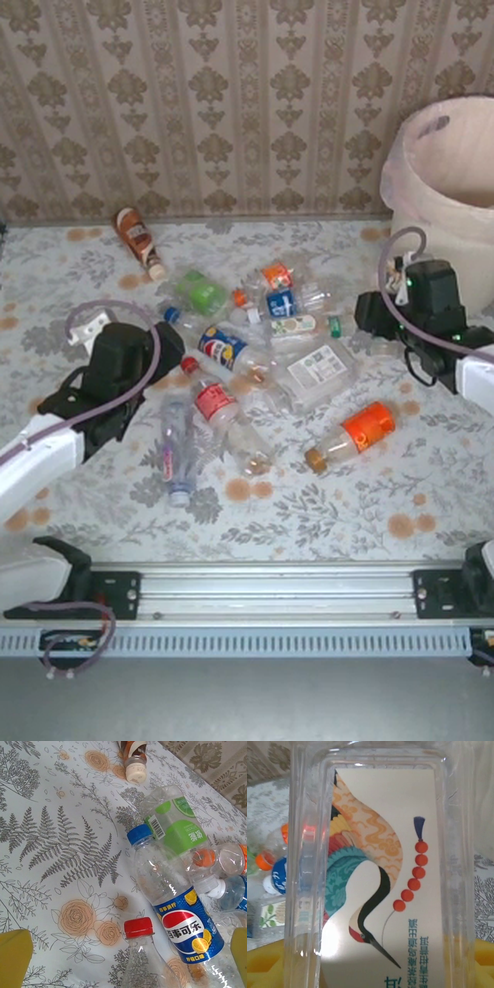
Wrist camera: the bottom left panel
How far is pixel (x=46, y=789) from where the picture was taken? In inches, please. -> 10.1 inches
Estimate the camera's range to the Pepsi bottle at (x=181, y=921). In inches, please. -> 8.7 inches
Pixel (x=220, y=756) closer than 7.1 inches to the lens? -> no
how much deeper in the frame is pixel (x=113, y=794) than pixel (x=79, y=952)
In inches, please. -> 3.7 inches
